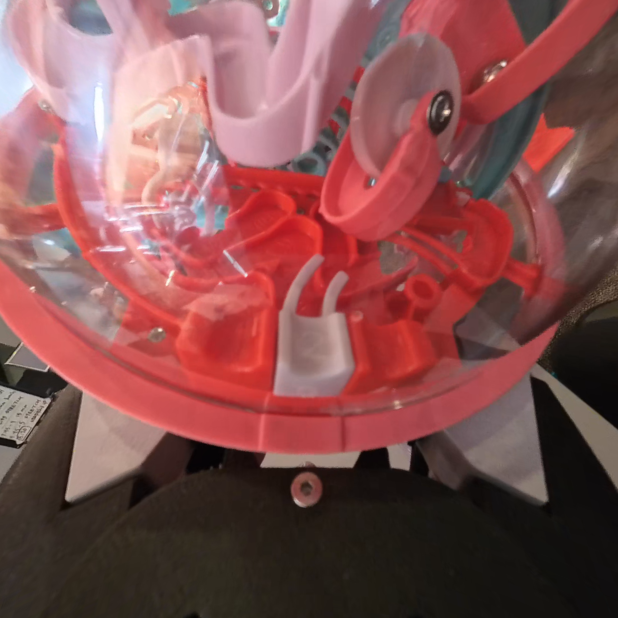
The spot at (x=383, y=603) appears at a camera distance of 1.5 in.
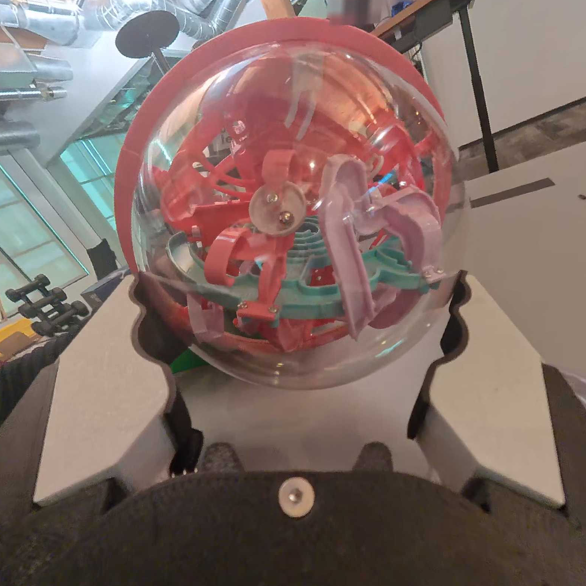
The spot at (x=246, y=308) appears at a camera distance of 4.3 in.
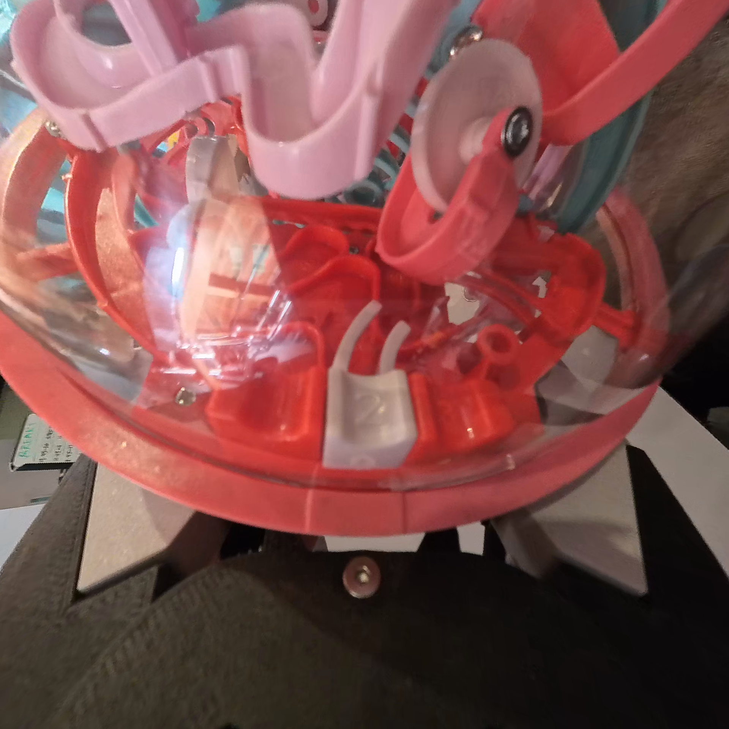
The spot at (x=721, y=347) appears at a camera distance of 14.7 in.
